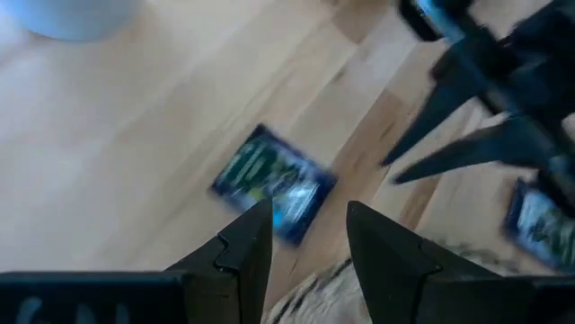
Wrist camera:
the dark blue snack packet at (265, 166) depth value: 222 millimetres
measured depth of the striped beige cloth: 203 millimetres
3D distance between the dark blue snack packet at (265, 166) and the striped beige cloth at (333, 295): 104 millimetres
